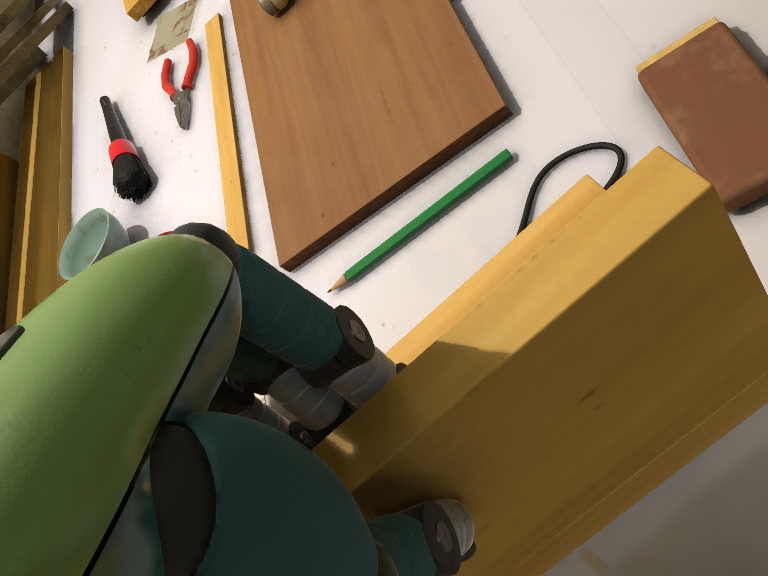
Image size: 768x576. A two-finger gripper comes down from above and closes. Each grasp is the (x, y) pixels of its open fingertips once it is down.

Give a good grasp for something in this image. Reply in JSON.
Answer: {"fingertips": [[411, 212], [425, 242]]}

